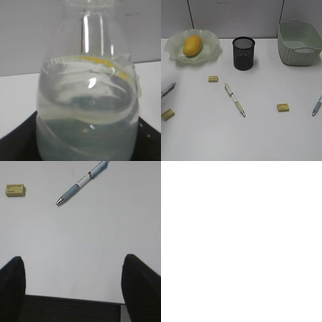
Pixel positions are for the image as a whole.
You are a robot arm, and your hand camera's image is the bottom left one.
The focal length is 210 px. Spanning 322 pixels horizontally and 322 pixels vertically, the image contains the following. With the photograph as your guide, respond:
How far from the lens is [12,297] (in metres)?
0.101

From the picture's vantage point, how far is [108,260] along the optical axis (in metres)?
0.332

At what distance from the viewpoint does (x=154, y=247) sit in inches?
13.26

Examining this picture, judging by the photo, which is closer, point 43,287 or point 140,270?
point 140,270

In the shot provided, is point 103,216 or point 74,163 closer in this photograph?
point 103,216

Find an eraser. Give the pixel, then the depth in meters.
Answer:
(16, 190), 0.378 meters

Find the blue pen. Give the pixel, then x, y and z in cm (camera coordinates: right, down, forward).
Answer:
(84, 180), at (0.7, -11.2, 38.4)

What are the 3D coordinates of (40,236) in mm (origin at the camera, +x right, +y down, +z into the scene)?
(-67, -9, 353)

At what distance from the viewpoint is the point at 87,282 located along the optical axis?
32.0 centimetres

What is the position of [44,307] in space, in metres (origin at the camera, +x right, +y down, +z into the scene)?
(-0.173, 0.320, 1.051)

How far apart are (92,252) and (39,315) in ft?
2.642

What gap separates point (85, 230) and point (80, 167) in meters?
0.136

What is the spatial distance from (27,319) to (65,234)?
0.813 m

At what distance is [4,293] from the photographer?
0.091 meters

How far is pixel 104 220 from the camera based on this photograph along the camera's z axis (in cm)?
35.9

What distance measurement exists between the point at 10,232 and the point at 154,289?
0.312 meters

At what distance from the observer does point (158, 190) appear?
0.378 meters

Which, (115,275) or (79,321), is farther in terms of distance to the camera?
(79,321)

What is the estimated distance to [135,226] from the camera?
35.3cm
